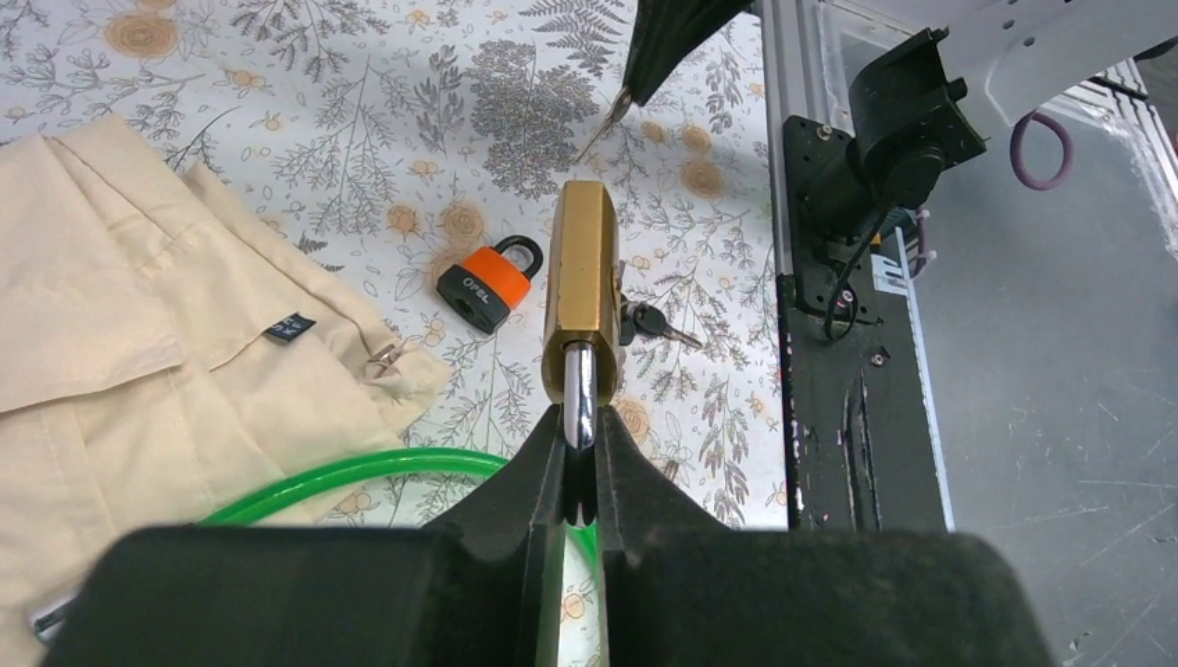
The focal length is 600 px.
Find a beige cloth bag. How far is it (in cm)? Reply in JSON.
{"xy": [166, 410], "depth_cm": 25.9}
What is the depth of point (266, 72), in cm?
40.5
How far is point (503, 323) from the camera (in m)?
0.377
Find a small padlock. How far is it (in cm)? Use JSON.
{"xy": [484, 285], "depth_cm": 36.4}
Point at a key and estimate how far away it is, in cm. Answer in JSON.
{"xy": [652, 325], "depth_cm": 41.0}
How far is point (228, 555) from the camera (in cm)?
3.3
